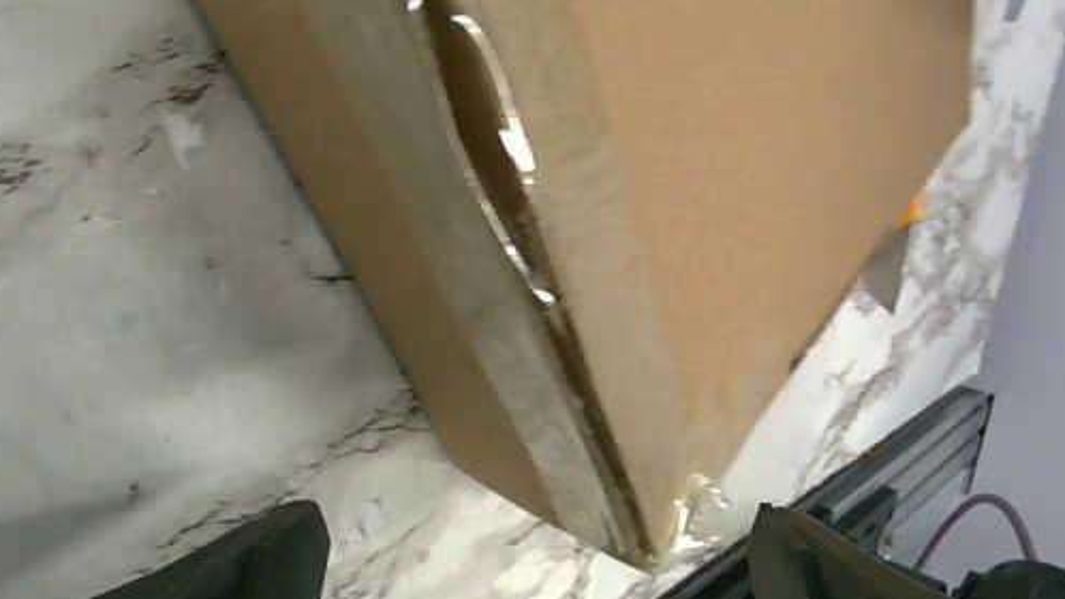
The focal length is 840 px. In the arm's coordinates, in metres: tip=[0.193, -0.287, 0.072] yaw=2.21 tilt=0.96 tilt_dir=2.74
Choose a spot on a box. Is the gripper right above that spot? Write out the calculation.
Box: pixel (606, 140)
Spot straight below the gripper: (329, 432)
Gap right in the image ≈ 0.013 m
Gap up in the image ≈ 0.065 m
Image right, in the arm's axes = (cos(yaw), sin(yaw)) = (cos(2.21), sin(2.21)) = (-0.597, 0.803)
Image up, in the arm's axes = (-sin(yaw), cos(yaw)) = (-0.803, -0.597)
Move = gap right × image right + gap up × image up = 0.013 × (-0.597, 0.803) + 0.065 × (-0.803, -0.597) = (-0.060, -0.028) m
New position = tip + move = (0.193, -0.287) + (-0.060, -0.028) = (0.133, -0.315) m
Distance to move = √((-0.060)² + (-0.028)²) = 0.066 m
Lined up (within 0.02 m)? 0.066 ≥ 0.02, so no
